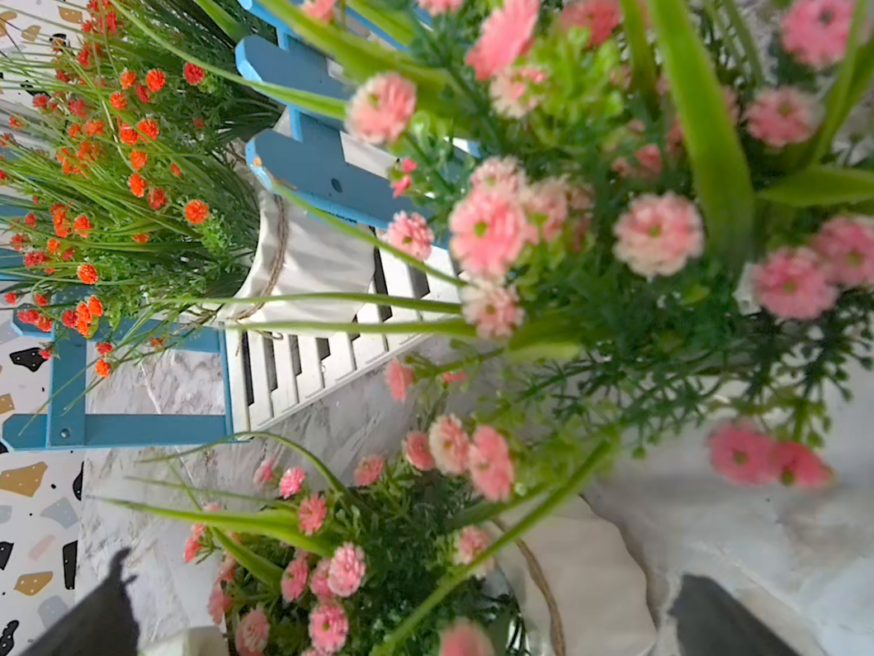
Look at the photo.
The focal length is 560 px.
So how far away from us is the pink plant @ (659, 228) in this picture? [cm] No need to be exact. Write numbers in words.
Answer: Eight centimetres
The pink plant @ (659, 228), relative to the gripper: left side or right side?
Answer: Right
